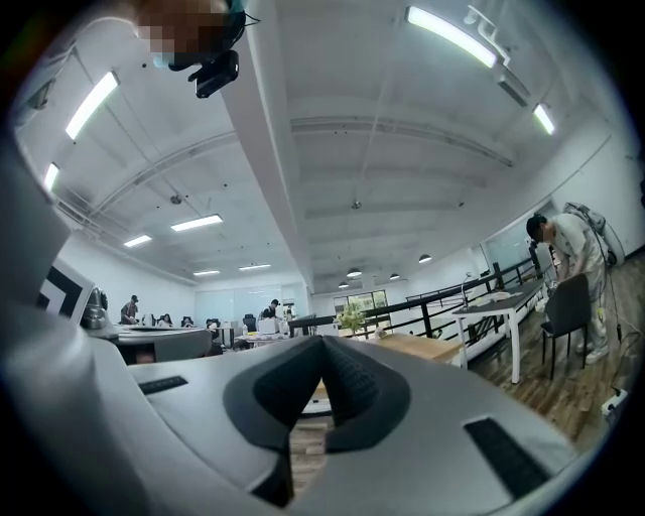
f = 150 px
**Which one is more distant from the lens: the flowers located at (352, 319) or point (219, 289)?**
It's point (219, 289).

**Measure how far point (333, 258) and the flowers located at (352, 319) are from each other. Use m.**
Close to 5.49 m.

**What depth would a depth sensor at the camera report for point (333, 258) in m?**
It's roughly 6.52 m from the lens.

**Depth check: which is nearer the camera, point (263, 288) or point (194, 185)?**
The nearer one is point (194, 185).

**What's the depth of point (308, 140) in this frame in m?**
2.11 m from the camera.

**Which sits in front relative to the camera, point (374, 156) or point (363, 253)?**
Going with point (374, 156).

